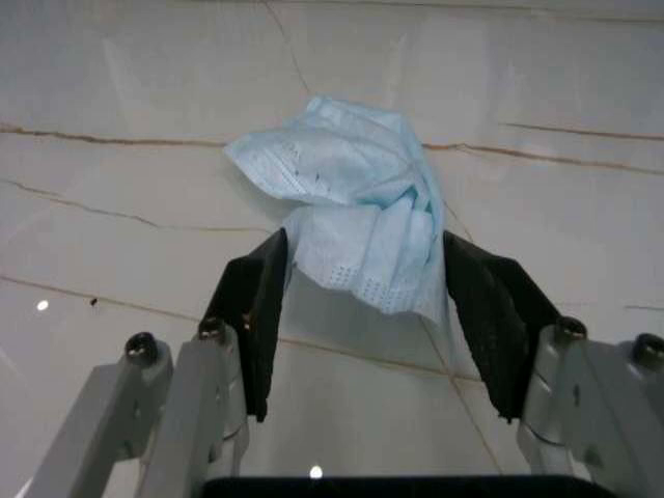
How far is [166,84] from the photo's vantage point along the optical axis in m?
0.283

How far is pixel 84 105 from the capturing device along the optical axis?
265mm

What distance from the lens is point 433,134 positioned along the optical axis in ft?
0.705

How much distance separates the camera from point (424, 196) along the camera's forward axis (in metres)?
0.143

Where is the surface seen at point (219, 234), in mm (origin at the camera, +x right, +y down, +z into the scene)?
(-54, -5, 165)

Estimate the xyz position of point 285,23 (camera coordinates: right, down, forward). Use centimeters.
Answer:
(-4.8, -19.1, 37.5)

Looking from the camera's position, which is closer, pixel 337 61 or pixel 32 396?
pixel 32 396

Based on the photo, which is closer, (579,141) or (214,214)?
(214,214)

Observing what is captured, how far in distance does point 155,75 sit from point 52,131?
90 millimetres

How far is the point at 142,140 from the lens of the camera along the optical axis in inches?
8.91

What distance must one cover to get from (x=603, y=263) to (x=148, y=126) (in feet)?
0.905

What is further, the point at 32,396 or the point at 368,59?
the point at 368,59

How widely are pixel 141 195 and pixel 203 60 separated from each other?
0.554 feet

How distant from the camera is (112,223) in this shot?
17.4 cm

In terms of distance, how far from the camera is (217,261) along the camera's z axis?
154 millimetres

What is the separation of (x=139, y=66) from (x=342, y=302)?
29.1cm

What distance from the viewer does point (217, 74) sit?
0.291 metres

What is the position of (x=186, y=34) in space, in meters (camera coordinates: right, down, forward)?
(-0.157, -0.177, 0.365)

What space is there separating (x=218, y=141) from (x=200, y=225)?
0.068 meters

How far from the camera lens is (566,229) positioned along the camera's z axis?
6.21 inches

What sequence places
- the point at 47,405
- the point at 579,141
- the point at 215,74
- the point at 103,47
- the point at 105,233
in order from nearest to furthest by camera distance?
the point at 47,405 → the point at 105,233 → the point at 579,141 → the point at 215,74 → the point at 103,47

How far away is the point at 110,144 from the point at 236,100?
90mm

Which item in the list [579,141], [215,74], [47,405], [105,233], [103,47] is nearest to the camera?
[47,405]
